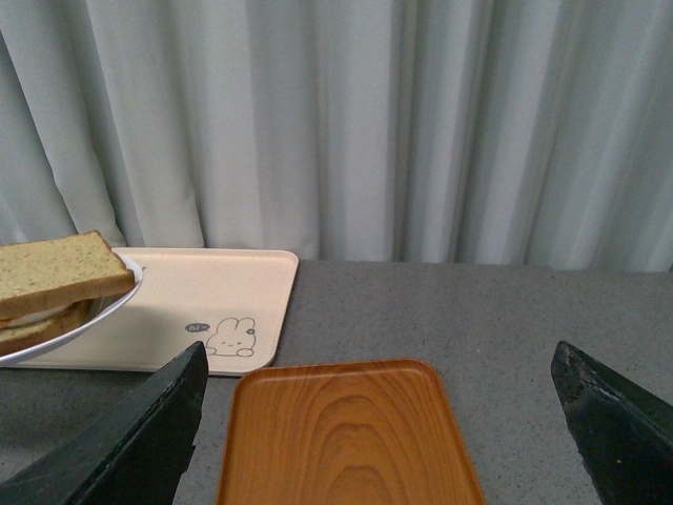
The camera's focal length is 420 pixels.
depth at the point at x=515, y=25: 532 mm
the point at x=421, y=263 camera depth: 694 mm
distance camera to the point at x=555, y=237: 677 mm
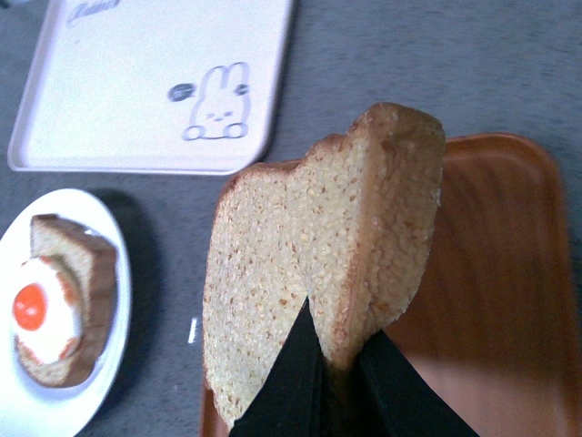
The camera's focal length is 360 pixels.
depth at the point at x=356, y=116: 255 mm
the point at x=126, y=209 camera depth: 346 mm
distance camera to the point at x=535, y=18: 214 mm
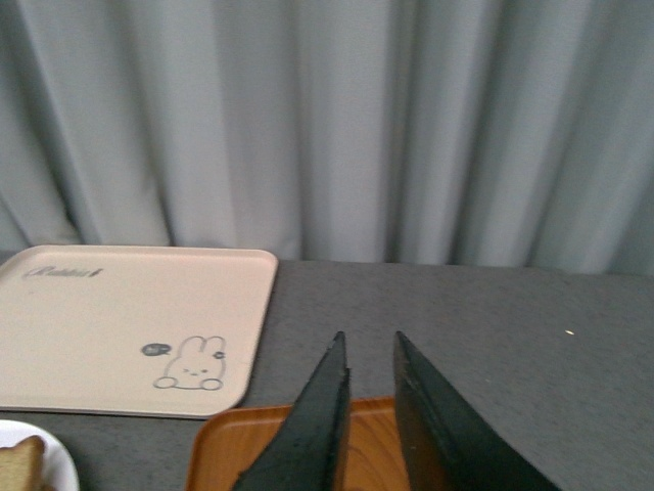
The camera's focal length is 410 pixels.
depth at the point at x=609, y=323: 486 mm
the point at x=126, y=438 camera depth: 364 mm
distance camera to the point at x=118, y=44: 446 mm
